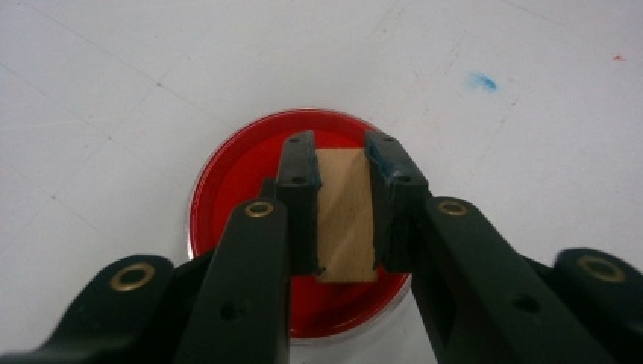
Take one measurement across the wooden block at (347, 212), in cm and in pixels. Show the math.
Real size ≈ 3.9 cm
Endpoints: (347, 149), (347, 281)
Size in the image = 281 - 149 = 132 px
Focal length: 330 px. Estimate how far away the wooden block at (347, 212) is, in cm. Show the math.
Distance from the camera = focal length · real size / size in the image = 330 · 3.9 / 132 = 9.8 cm
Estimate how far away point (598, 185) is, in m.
0.123
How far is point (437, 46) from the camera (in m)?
0.145
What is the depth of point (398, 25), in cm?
14.9
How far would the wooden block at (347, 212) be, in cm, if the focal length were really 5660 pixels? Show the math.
Distance from the camera = focal length · real size / size in the image = 5660 · 3.9 / 132 = 167.2 cm
